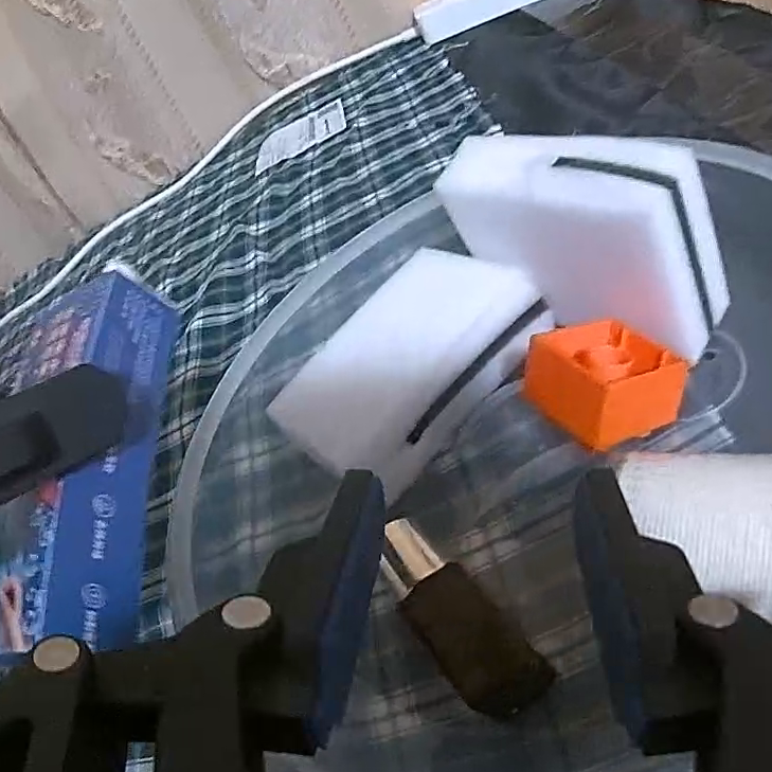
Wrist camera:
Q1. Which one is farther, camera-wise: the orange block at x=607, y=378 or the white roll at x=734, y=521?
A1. the orange block

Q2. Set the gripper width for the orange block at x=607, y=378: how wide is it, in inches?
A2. 1.8 in

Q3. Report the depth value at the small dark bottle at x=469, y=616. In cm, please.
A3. 14.0 cm

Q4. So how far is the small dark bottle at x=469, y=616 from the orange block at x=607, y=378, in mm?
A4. 68 mm

